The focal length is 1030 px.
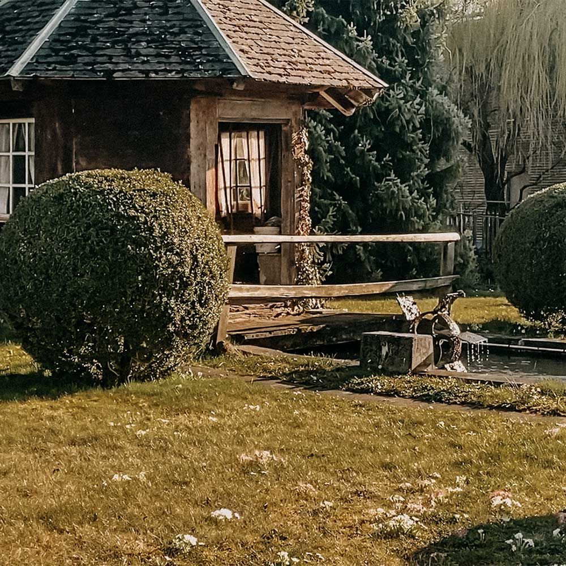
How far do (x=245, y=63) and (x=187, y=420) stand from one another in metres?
6.21

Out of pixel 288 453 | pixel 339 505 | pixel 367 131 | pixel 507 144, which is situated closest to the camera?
pixel 339 505

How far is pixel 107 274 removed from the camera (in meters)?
8.74

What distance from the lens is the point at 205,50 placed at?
1298 centimetres

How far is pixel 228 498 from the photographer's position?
6016 mm

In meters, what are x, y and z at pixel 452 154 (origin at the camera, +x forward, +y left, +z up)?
(20.41, -3.35, 2.54)

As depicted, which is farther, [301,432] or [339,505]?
[301,432]

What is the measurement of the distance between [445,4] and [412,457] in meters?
15.6

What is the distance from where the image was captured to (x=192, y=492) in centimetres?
611

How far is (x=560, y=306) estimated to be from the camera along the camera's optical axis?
1349cm

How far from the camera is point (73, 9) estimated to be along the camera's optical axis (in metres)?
13.7

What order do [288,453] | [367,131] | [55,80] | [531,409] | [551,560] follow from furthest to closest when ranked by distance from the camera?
1. [367,131]
2. [55,80]
3. [531,409]
4. [288,453]
5. [551,560]

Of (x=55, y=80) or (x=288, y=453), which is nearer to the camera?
(x=288, y=453)

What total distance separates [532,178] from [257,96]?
16.6 meters

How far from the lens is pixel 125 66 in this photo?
1263cm

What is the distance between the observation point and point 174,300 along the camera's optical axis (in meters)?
9.03

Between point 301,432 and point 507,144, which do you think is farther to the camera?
point 507,144

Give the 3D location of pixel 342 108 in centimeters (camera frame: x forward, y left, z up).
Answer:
(1529, -88, 258)

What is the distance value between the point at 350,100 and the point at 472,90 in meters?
11.0

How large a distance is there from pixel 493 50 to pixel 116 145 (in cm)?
1410

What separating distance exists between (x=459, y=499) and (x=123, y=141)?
336 inches

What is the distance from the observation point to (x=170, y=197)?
9234 millimetres

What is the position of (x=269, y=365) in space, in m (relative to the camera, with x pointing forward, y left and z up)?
(10.34, 0.13, -0.83)
